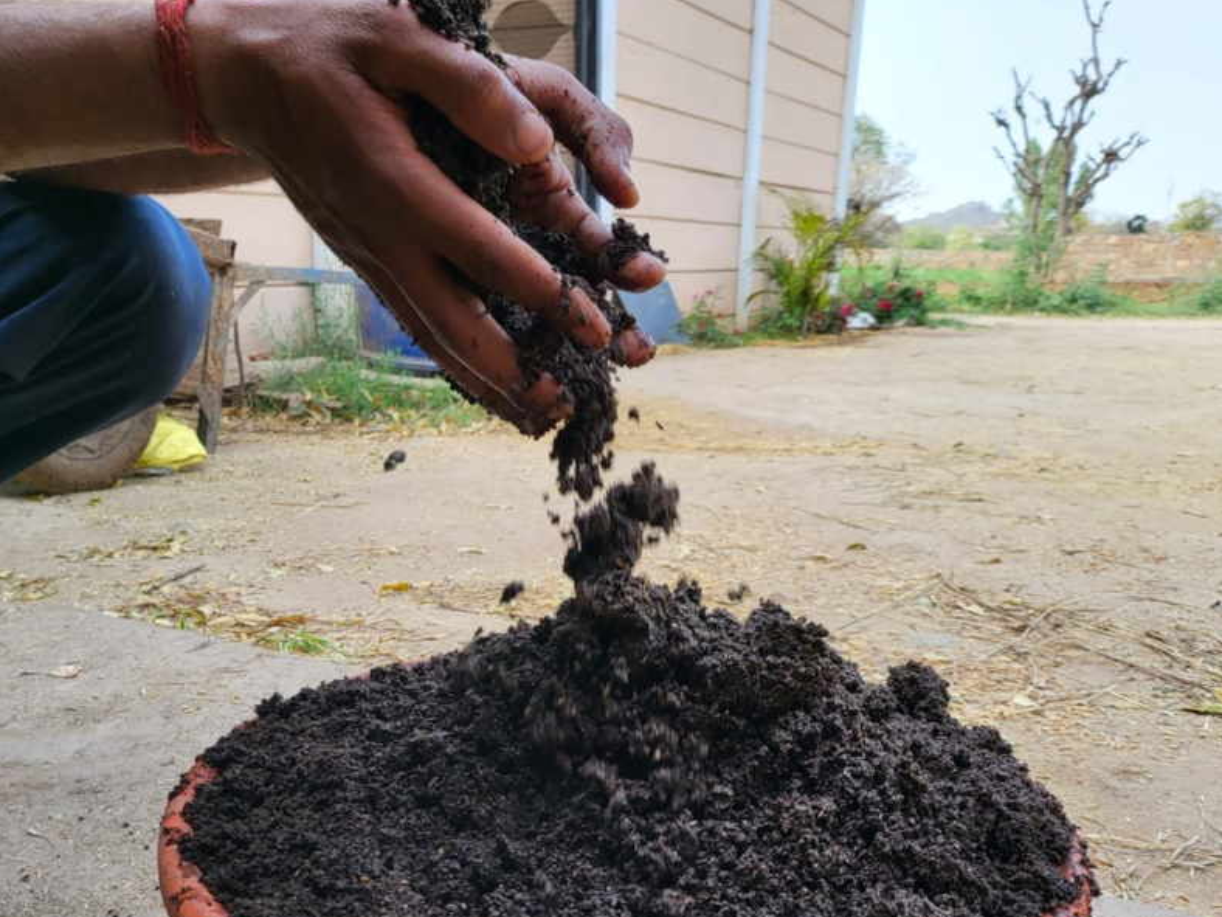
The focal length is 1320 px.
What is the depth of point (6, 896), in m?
0.81
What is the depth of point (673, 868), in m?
0.58
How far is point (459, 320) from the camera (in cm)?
51.8
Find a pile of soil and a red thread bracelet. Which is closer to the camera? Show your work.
Pile of soil: pixel (633, 823), depth ~ 59.3 cm
Red thread bracelet: pixel (183, 72), depth ~ 50.6 cm
Compare the depths: 50.6 < 59.3
Answer: red thread bracelet
